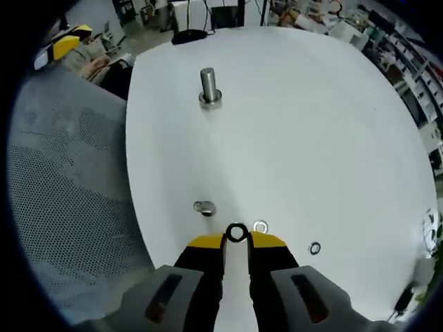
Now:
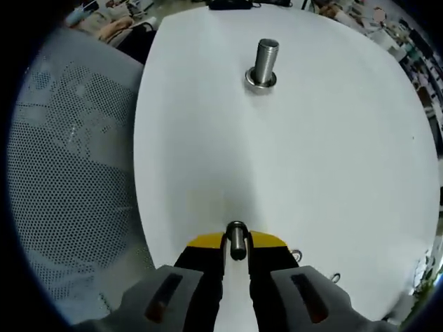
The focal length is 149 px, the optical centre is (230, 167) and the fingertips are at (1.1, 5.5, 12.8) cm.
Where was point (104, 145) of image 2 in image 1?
[99, 177]
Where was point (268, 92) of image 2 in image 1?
[219, 106]
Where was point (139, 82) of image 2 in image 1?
[125, 115]
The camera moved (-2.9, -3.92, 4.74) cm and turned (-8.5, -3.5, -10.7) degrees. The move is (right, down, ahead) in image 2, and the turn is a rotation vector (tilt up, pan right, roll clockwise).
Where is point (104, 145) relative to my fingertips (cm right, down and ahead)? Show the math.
Same point in image 1: (99, 177)
Lens distortion: too large to triangulate
Estimated depth ≈ 14.1 cm
Right of the camera ≈ -16.5 cm
Down from the camera ≈ -2.9 cm
Offset = (right, down, depth) − fingertips = (-16.5, -2.9, 14.1) − (1.1, 5.5, 12.8) = (-17.6, -8.4, 1.3) cm
Between the fingers? no
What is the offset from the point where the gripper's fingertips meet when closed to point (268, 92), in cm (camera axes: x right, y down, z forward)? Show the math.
Same point in image 1: (219, 106)
Lens distortion: too large to triangulate
Estimated depth ≈ 16.1 cm
Right of the camera ≈ 4.6 cm
Down from the camera ≈ -9.2 cm
Offset = (right, down, depth) − fingertips = (4.6, -9.2, 16.1) − (1.1, 5.5, 12.8) = (3.5, -14.7, 3.3) cm
Between the fingers? no
